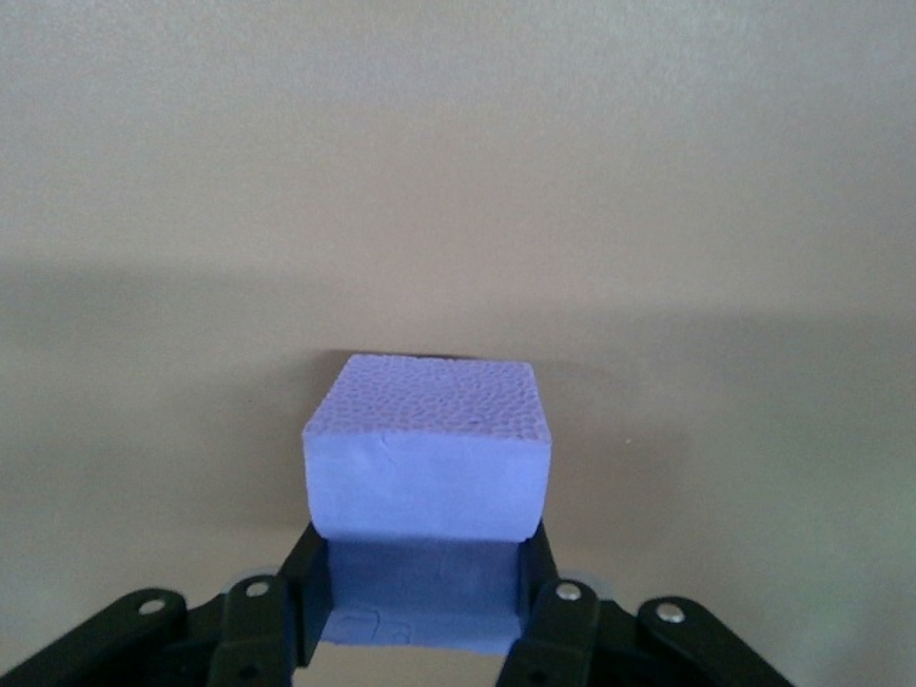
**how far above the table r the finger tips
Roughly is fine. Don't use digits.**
six centimetres

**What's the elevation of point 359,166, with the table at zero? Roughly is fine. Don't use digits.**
zero centimetres

